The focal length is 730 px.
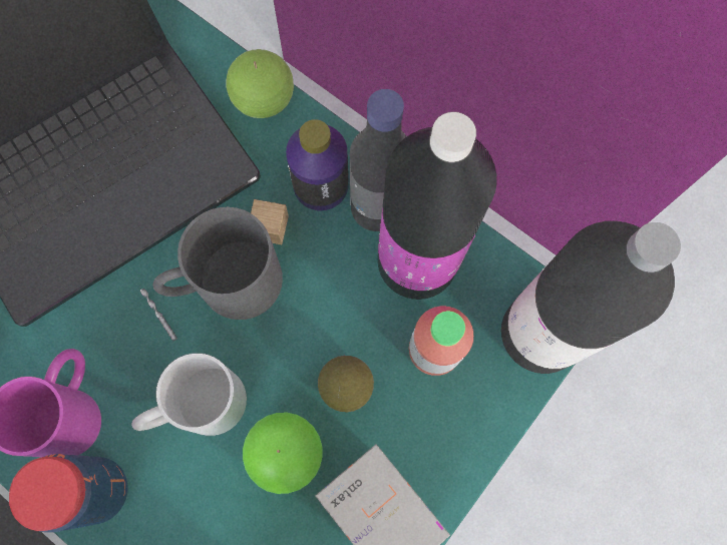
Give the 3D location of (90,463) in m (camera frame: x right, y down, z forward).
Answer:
(-0.248, 0.173, 0.662)

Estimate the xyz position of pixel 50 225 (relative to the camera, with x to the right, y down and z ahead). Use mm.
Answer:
(-342, -51, 799)

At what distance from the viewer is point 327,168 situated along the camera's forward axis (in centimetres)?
72.8

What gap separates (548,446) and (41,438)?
94.0 centimetres

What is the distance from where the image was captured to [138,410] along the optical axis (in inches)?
29.86

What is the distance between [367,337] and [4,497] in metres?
0.939

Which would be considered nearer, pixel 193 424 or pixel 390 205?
pixel 390 205

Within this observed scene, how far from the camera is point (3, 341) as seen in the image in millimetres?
777

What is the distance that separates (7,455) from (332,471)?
0.333 m

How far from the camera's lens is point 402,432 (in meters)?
0.755

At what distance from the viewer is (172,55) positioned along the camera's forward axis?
33.72 inches

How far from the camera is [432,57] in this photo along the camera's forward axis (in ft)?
3.882

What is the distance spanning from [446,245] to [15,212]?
492 mm

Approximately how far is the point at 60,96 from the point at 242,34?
0.846 metres

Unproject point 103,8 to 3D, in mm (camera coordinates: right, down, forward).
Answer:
(-278, -283, 787)

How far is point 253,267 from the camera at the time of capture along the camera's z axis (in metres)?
0.797

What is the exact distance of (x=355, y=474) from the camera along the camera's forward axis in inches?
23.47

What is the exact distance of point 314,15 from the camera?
1.335m

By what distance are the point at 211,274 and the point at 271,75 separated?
223 mm
